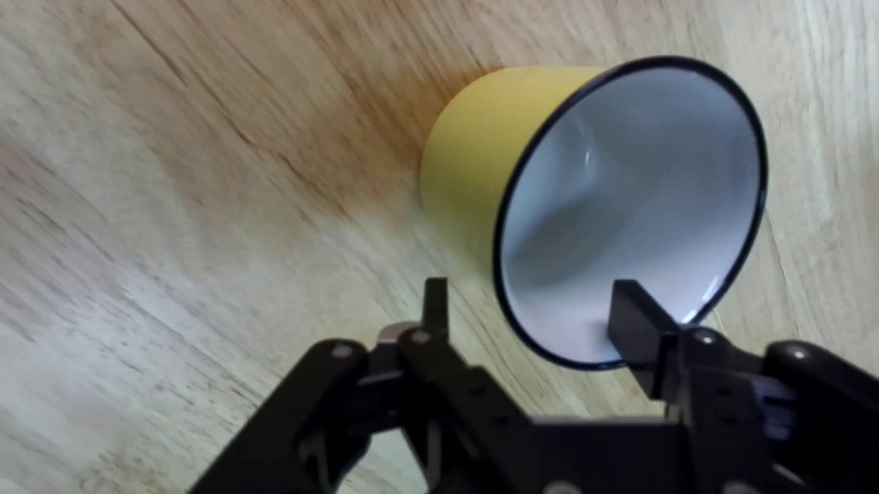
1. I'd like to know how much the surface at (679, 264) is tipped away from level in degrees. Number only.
69
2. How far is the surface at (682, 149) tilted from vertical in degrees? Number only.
15
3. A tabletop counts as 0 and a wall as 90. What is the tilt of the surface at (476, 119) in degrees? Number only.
90
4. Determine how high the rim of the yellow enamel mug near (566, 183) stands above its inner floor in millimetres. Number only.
72
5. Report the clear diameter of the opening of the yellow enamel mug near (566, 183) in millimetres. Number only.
93
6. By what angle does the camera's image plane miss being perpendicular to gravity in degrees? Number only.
30
